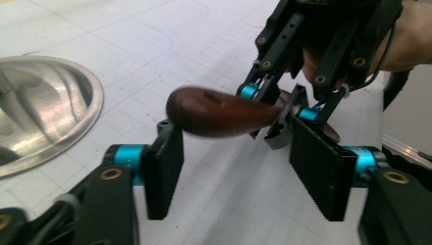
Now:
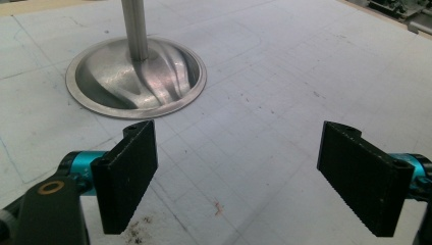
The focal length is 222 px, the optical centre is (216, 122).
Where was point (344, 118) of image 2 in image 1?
hidden
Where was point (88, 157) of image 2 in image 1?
on the gripper
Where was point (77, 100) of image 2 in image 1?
out of view
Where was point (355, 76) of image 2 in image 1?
hidden
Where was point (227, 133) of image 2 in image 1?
hidden
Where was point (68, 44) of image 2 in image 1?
out of view
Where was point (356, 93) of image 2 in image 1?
hidden
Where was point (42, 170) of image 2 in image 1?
out of view
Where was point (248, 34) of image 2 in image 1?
[157, 37]
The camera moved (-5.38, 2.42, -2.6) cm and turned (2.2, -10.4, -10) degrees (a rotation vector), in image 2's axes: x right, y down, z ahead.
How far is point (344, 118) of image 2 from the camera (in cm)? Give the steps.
Same point in image 1: hidden, so can't triangulate
Depth ~ 24.8 cm
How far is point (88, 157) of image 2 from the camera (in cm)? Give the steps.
Same point in image 1: it moves with the camera, so can't triangulate
Depth ~ 7.8 cm
